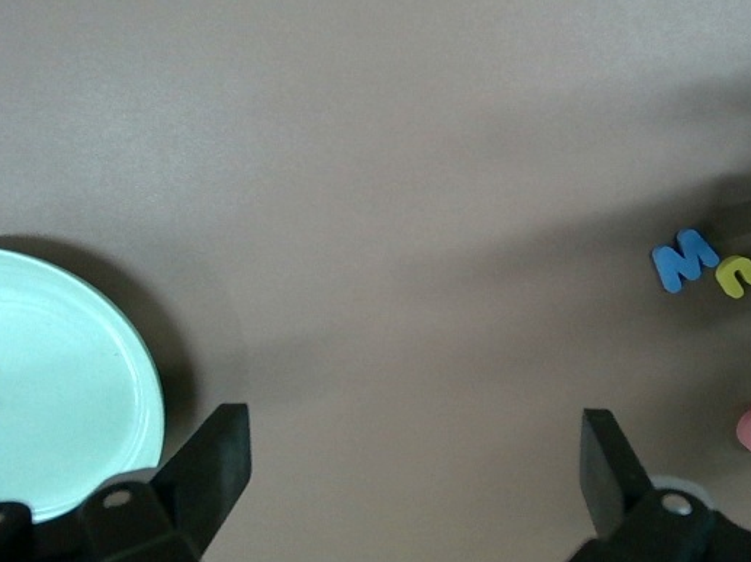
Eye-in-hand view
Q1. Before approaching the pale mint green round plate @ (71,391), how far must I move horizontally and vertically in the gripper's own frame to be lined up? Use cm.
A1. Left 22.3 centimeters, then down 5.6 centimeters

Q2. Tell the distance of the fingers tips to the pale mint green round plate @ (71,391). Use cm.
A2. Around 28.7 centimeters

